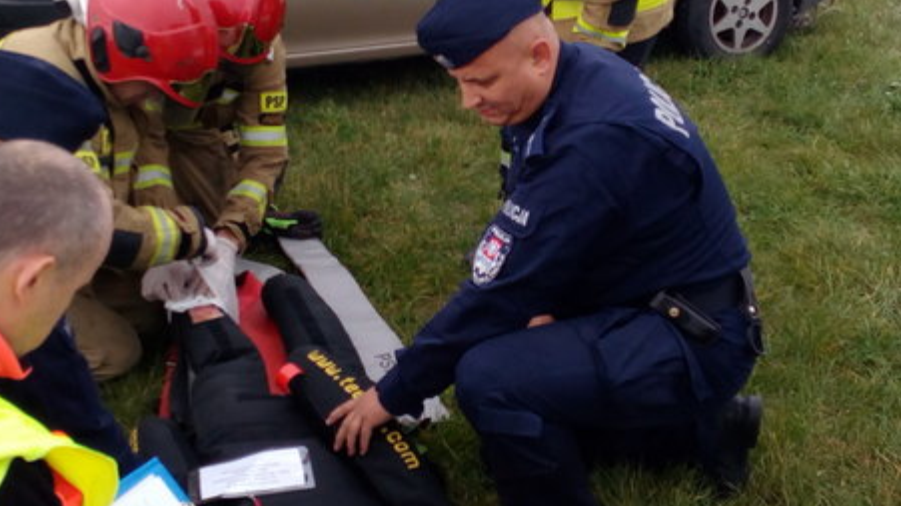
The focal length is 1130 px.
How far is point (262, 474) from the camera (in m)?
2.594
